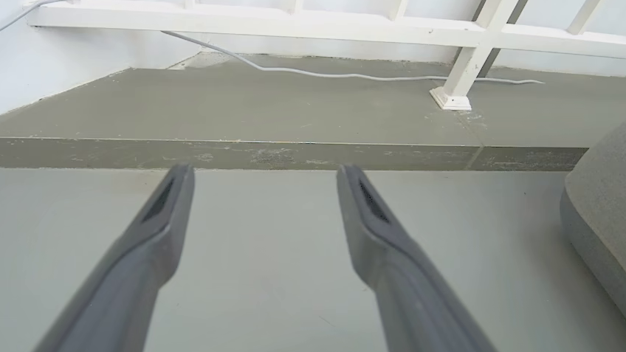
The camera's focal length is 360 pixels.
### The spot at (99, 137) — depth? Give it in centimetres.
58.8 cm

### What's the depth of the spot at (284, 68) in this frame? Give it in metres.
0.829 m

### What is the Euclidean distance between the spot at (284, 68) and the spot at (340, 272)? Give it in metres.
0.476 m

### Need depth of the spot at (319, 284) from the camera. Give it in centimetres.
57.6 cm

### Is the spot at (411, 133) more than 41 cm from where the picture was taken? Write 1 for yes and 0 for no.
1

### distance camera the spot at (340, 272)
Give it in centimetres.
59.8 cm

